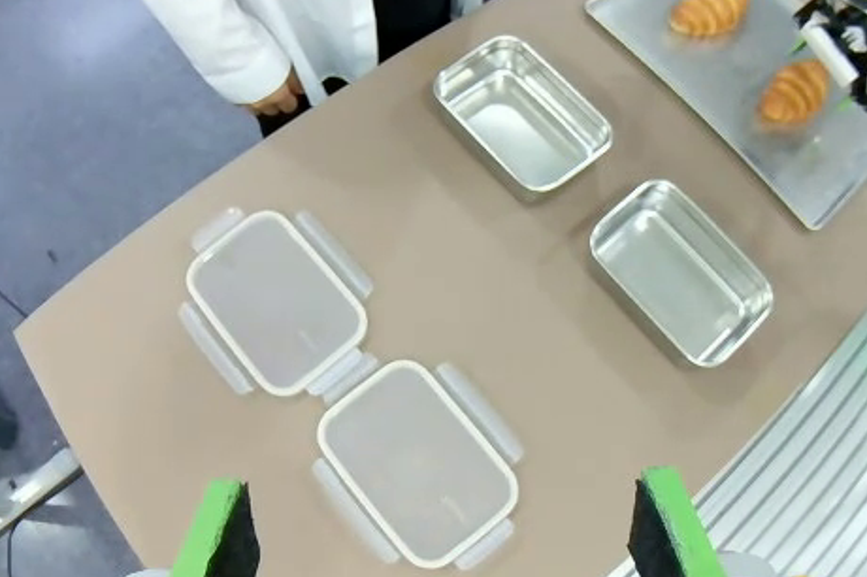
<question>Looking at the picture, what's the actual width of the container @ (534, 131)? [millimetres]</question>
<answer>182 millimetres</answer>
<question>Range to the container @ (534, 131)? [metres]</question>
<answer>0.760 metres</answer>
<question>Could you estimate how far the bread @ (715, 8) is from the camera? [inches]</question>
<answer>30.9 inches</answer>
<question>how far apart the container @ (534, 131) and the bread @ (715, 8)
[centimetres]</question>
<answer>31.1 centimetres</answer>
